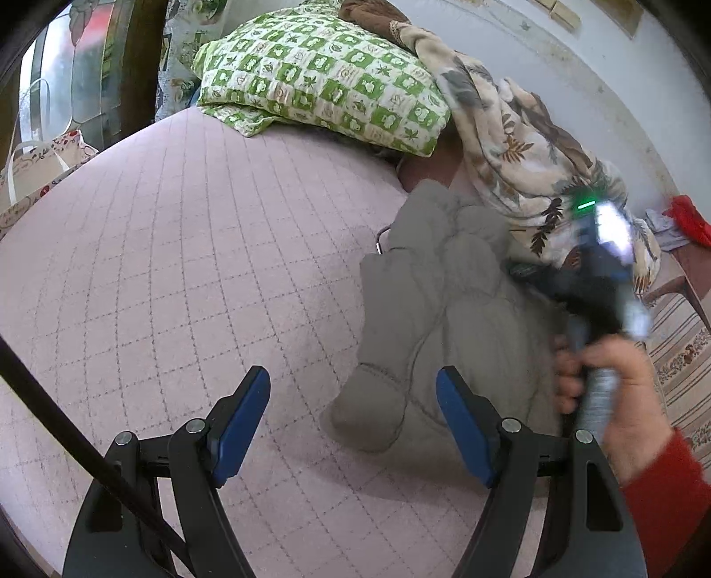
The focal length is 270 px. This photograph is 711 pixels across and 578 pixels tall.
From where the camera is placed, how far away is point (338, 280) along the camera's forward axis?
288mm

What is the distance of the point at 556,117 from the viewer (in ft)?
1.538

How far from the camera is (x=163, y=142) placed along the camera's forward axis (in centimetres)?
33.5

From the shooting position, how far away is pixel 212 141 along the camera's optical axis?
36.9 centimetres

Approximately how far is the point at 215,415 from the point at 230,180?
346mm

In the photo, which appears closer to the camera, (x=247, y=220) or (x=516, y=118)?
(x=247, y=220)

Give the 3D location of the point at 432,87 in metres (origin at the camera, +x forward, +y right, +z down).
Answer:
(0.347, 0.132, -0.355)

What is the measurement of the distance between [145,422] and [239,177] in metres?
0.326

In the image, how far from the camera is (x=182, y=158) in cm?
32.2

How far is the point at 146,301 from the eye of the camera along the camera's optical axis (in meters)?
0.190

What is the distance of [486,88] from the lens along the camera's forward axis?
1.364ft

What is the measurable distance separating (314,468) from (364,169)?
0.472 meters

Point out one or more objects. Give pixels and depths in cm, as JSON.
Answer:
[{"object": "pink bed", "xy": [177, 266], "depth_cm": 22.3}]

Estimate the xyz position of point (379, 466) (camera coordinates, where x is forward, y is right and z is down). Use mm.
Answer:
(183, 20, 130)

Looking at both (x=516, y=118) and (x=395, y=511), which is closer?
(x=395, y=511)

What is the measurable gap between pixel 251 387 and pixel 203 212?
0.266 meters

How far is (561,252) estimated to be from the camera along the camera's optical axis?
491 mm

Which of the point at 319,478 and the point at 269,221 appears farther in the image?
the point at 269,221
